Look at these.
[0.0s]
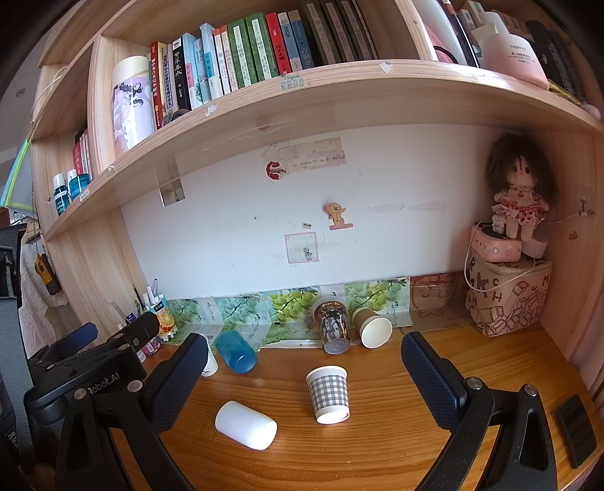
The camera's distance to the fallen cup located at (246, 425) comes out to 0.297 metres.
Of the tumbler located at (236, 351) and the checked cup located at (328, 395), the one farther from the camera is the tumbler.
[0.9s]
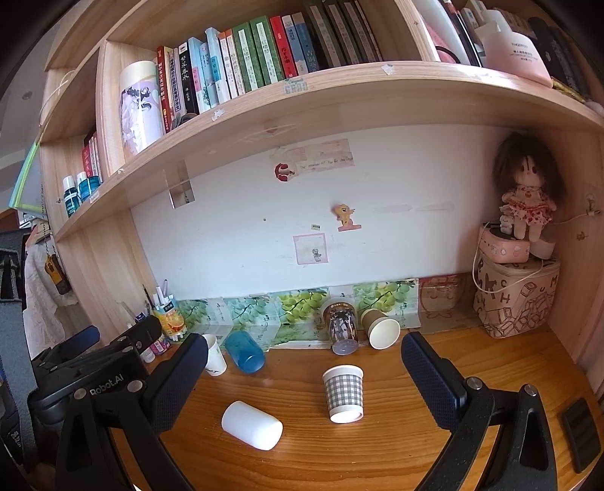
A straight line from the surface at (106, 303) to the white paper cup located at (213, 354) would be 0.371 metres long.
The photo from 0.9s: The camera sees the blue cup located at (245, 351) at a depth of 0.478 metres.
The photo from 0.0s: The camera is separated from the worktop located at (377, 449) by 0.261 metres.
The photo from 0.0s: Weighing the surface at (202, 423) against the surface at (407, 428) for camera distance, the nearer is the surface at (407, 428).
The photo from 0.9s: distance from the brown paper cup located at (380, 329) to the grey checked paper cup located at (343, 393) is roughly 0.169 metres
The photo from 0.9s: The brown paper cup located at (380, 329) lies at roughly 0.450 metres from the camera.
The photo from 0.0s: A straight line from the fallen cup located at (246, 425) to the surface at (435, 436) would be 0.300 metres long.
